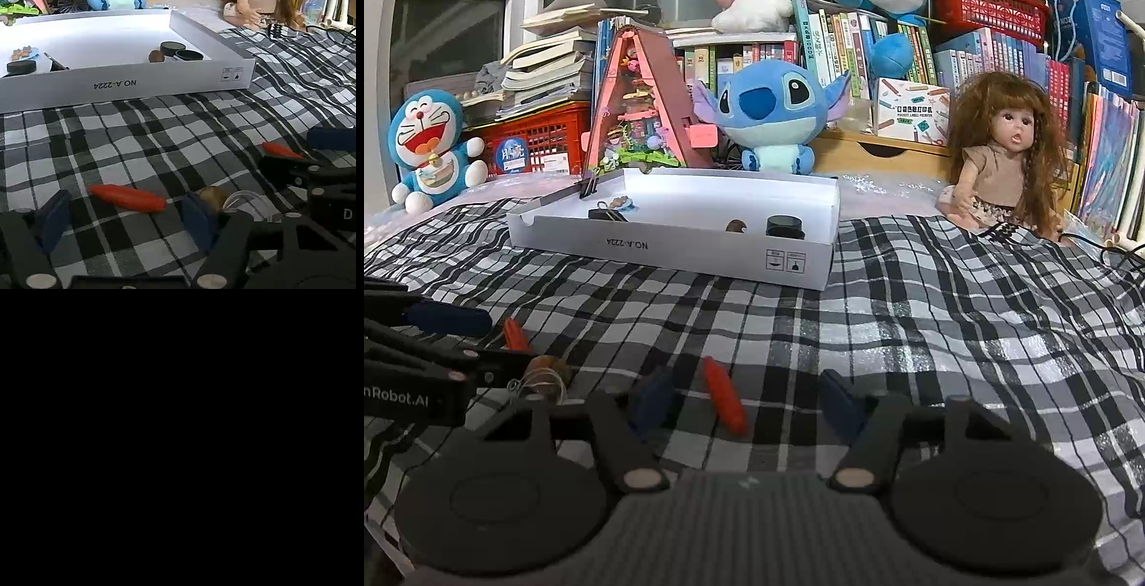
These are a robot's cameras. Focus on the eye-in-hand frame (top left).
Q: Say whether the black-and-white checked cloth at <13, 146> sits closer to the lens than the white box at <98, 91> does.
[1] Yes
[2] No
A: 1
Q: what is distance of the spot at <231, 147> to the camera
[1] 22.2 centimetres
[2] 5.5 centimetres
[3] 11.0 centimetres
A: 1
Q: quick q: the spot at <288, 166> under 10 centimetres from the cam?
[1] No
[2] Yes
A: 1
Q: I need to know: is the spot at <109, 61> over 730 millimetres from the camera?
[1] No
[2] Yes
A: 1
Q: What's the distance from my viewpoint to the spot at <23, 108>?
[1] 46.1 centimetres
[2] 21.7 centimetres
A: 2
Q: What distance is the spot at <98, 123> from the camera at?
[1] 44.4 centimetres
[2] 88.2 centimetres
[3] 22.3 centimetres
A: 3
